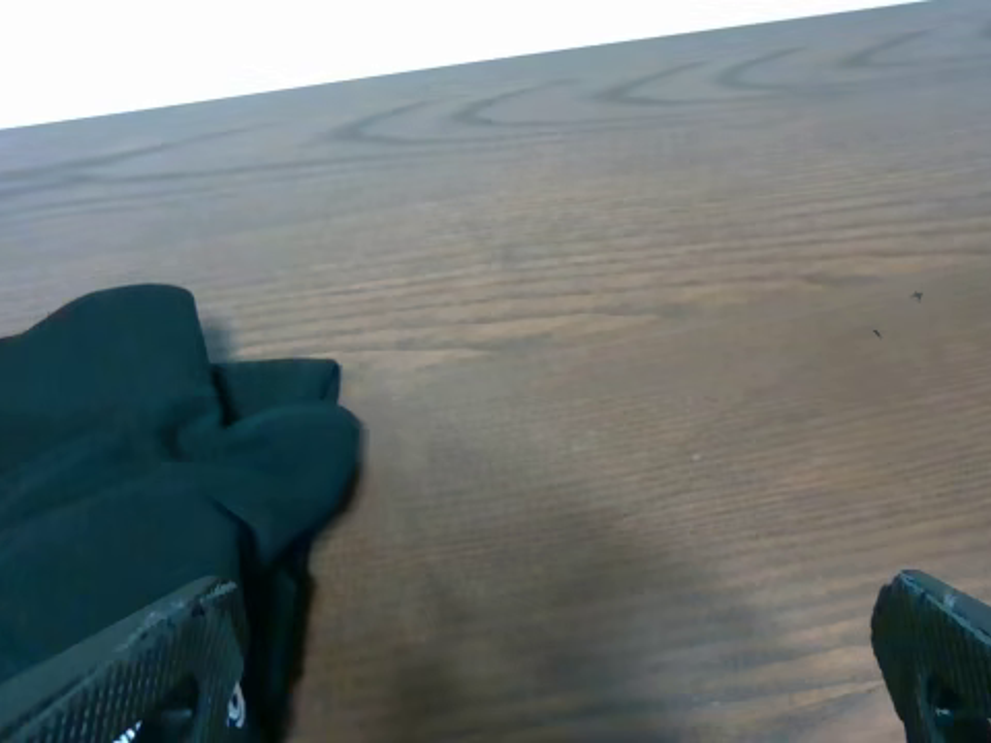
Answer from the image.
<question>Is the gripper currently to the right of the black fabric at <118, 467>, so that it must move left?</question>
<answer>yes</answer>
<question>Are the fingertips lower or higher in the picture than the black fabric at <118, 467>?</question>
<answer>The fingertips are lower in the picture.</answer>
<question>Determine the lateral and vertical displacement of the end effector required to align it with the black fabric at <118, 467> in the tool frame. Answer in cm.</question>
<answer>You'd move 15.0 cm left and 5.6 cm down.</answer>
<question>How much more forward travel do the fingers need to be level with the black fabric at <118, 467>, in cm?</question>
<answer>That'd be 11.7 cm.</answer>
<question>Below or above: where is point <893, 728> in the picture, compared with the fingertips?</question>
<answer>In the picture, point <893, 728> is below the fingertips.</answer>
